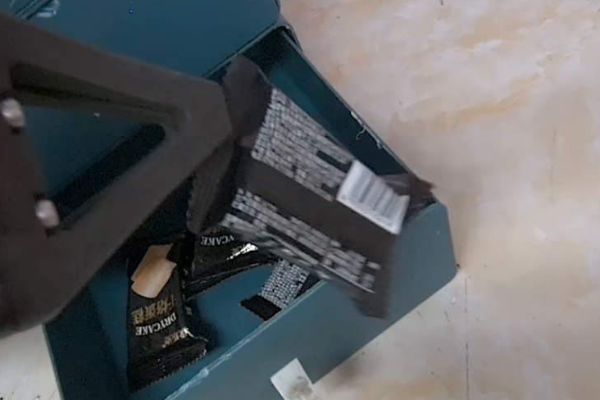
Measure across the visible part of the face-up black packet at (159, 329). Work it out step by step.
Physical size ≈ 6.7 cm
Edge pixels: (139, 256), (171, 373)
Apparent size = sqrt((171 - 139)^2 + (373 - 256)^2) = 121 px
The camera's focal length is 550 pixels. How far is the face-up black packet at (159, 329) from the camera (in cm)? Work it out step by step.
Distance from the camera = focal length * physical size / apparent size = 550 * 6.7 / 121 = 30.5 cm
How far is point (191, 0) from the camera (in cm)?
25.3
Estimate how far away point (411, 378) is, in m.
0.261
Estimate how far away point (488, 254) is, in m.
0.273
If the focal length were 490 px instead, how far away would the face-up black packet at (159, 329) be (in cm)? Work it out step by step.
Distance from the camera = focal length * physical size / apparent size = 490 * 6.7 / 121 = 27.1 cm
